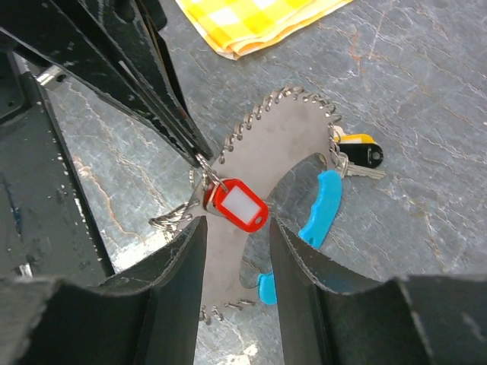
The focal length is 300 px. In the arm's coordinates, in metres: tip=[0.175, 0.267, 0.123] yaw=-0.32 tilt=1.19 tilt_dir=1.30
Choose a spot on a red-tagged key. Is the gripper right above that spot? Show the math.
Red-tagged key: pixel (239, 204)
Spot straight below the gripper: (247, 238)
Error right in the image ≈ -0.002 m
Error up in the image ≈ 0.017 m
Image right, in the arm's axes = (cos(yaw), sin(yaw)) = (cos(-0.32), sin(-0.32)) = (0.949, -0.315)
Image up, in the arm's axes = (-sin(yaw), cos(yaw)) = (0.315, 0.949)
Move = error right × image right + error up × image up = -0.002 × (0.949, -0.315) + 0.017 × (0.315, 0.949) = (0.003, 0.017) m
Goal = tip + move = (0.175, 0.267) + (0.003, 0.017) = (0.178, 0.284) m
Length of the move = √(0.003² + 0.017²) = 0.017 m
Lined up (within 0.02 m)? 0.017 < 0.02, so yes
